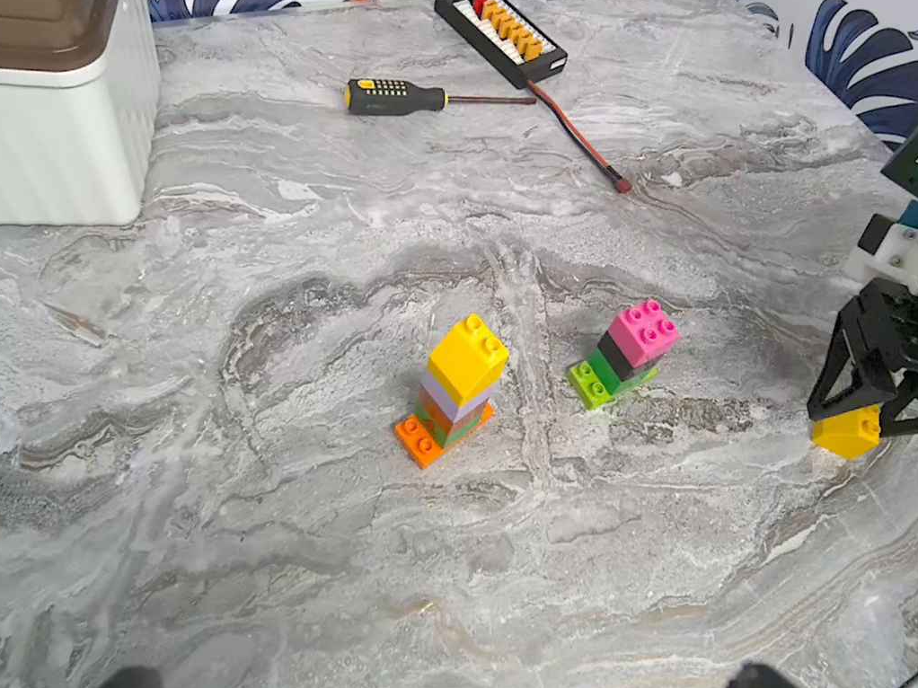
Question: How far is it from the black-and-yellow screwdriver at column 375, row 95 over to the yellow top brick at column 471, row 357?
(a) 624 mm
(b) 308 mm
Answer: (b) 308 mm

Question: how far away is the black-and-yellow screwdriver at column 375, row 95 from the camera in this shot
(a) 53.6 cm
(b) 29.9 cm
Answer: (a) 53.6 cm

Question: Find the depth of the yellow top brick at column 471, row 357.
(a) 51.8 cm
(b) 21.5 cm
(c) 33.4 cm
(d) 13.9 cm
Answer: (c) 33.4 cm

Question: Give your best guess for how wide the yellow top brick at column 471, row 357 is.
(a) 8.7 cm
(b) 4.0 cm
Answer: (b) 4.0 cm

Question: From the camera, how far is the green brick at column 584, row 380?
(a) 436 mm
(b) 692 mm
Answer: (a) 436 mm

